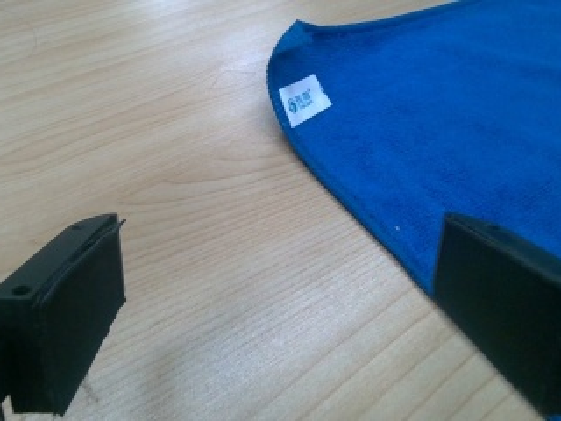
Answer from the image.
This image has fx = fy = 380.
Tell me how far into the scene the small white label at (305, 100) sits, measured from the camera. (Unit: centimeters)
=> About 20.6 cm from the camera.
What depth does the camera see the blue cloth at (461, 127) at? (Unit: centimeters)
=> I'd estimate 21.0 cm.
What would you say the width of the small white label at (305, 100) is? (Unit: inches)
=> 0.8 in, roughly.
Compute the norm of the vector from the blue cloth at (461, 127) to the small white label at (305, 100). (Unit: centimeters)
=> Close to 8.8 cm.
